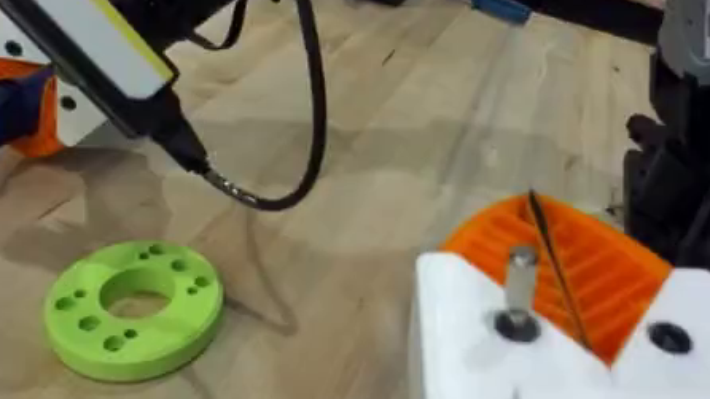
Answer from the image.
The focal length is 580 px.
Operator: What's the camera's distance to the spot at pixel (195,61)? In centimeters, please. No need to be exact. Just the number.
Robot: 60
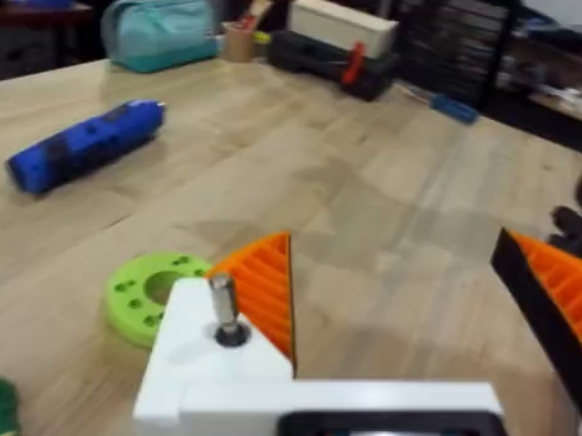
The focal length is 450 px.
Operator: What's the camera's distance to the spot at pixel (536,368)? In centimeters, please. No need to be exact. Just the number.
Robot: 39
